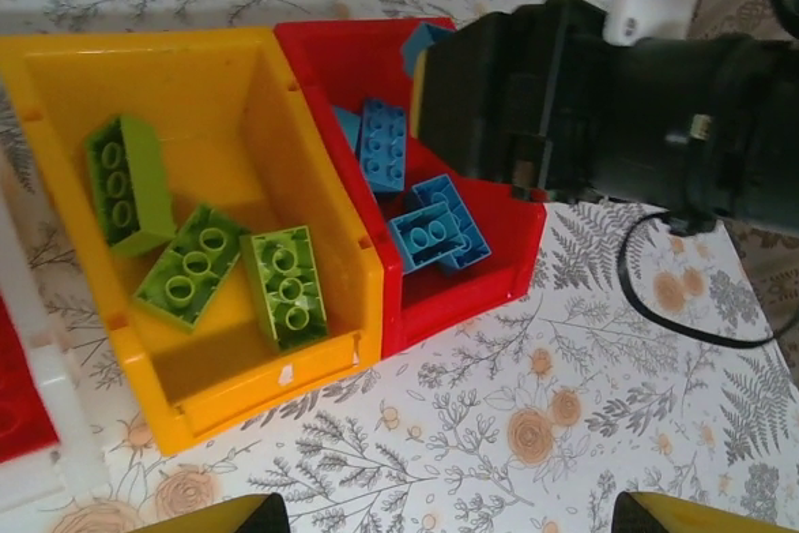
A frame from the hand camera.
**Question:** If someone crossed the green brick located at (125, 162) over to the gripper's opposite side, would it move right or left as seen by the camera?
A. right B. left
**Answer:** A

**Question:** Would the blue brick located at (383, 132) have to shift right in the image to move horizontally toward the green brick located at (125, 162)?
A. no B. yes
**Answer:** A

